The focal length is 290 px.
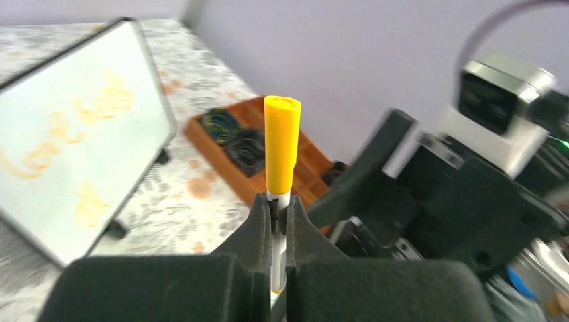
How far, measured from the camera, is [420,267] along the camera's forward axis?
33 millimetres

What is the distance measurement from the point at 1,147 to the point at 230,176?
1.125 ft

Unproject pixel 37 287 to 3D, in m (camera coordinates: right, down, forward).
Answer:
(-0.293, 0.146, 0.337)

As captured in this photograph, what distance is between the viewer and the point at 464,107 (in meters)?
0.191

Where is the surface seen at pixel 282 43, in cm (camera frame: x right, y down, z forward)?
(-0.9, -33.8, 80.5)

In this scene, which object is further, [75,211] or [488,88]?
[75,211]

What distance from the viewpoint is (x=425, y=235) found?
0.204 meters

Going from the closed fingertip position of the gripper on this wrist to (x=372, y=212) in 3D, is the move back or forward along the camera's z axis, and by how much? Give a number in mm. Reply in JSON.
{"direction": "forward", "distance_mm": 89}

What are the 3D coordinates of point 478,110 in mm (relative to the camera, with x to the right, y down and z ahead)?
(123, -34, 183)

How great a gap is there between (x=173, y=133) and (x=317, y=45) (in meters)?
0.450

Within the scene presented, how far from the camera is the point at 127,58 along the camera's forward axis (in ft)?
1.348

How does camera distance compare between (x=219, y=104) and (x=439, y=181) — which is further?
(x=219, y=104)

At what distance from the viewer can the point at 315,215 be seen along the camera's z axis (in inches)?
8.18

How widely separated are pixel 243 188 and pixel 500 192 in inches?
17.49

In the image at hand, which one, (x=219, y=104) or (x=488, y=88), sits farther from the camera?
(x=219, y=104)

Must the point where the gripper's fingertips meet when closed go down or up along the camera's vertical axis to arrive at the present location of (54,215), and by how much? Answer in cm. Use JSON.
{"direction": "down", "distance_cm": 3.8}

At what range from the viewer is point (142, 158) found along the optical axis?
460 millimetres

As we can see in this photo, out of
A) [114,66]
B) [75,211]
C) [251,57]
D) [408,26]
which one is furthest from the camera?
[251,57]

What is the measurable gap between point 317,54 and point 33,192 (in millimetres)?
674

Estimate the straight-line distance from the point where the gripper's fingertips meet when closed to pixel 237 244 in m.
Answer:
0.067

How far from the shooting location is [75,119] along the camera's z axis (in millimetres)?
334

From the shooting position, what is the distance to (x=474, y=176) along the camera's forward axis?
183 mm

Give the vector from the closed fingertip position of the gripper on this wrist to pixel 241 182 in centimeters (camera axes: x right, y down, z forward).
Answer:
(-8.2, 1.7, 40.6)

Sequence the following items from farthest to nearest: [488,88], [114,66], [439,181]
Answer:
1. [114,66]
2. [439,181]
3. [488,88]

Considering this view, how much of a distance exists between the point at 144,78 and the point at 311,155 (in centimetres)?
42.2

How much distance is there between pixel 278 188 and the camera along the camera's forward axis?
11.8cm

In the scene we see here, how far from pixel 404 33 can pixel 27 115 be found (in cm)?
70.1
